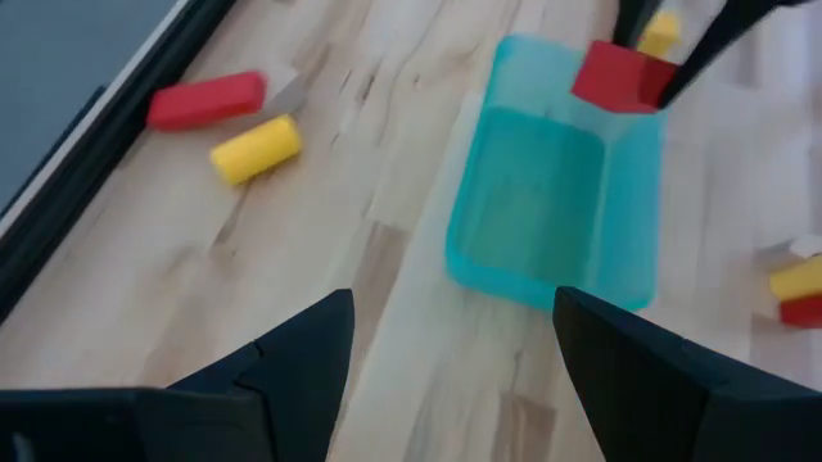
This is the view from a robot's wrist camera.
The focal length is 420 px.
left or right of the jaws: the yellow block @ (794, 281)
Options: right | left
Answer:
right
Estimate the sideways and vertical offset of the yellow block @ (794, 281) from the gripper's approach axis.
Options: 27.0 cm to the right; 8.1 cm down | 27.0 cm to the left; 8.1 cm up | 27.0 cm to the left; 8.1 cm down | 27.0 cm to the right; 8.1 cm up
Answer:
27.0 cm to the right; 8.1 cm down
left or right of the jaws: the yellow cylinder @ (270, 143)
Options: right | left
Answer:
left
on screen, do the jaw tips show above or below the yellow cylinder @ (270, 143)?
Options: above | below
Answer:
below
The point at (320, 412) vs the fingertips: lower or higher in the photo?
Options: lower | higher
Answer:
lower
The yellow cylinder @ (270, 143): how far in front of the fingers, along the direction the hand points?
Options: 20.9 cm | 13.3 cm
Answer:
20.9 cm
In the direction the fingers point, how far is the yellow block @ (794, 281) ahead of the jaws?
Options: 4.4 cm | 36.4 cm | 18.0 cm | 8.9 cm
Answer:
18.0 cm
